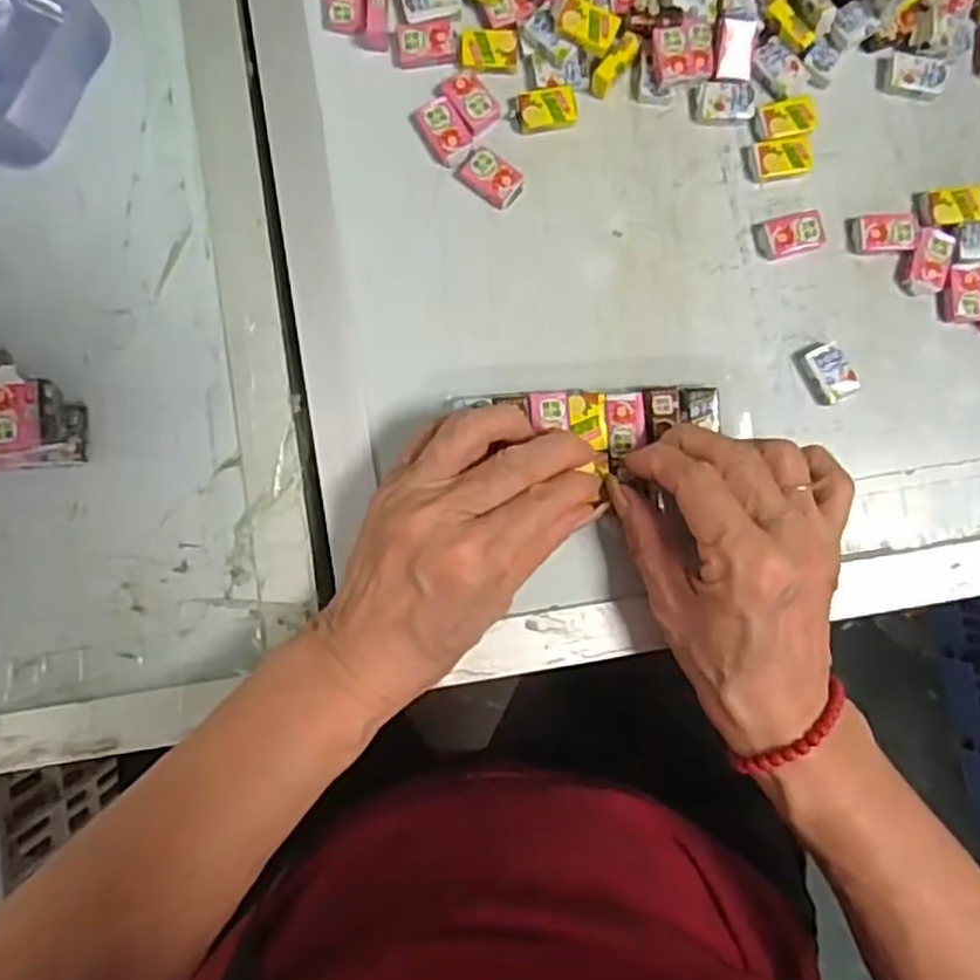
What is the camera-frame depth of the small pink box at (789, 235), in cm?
35.7
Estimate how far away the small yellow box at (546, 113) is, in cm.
35.4
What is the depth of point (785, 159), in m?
0.356
